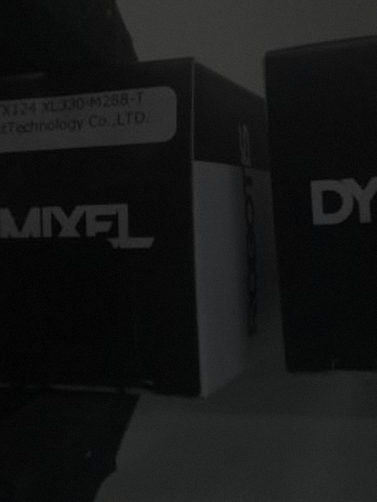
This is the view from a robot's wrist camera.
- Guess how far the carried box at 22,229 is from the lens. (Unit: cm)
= 13.1
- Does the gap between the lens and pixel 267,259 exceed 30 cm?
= No
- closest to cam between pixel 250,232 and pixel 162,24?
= pixel 250,232
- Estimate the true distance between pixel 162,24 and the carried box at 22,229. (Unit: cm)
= 8.4
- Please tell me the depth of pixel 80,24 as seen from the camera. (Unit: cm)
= 11.4
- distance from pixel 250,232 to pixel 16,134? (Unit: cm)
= 4.3
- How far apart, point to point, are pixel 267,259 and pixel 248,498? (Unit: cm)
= 4.1
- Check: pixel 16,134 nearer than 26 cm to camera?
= Yes
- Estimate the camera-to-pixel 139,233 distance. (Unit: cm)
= 12.5
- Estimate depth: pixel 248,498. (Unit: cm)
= 16.3
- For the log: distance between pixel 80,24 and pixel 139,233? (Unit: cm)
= 2.9
